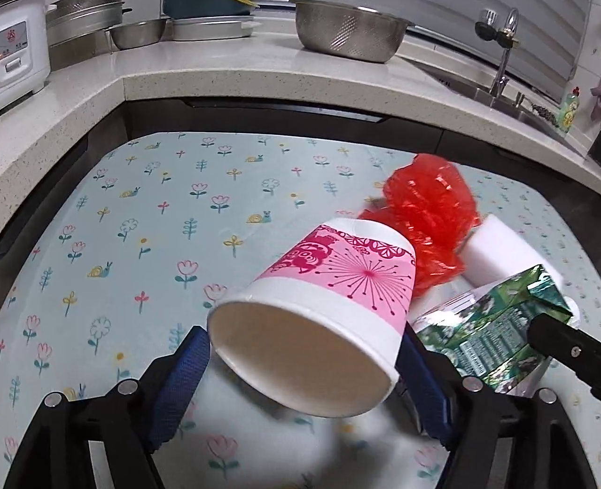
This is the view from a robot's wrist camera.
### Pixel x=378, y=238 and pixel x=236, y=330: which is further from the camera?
Pixel x=378, y=238.

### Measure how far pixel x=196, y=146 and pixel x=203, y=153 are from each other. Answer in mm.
About 19 millimetres.

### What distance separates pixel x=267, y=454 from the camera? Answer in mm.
About 117 millimetres.

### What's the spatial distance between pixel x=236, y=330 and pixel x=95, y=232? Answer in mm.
About 195 millimetres.

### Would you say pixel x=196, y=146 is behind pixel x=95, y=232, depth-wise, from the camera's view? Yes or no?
Yes.

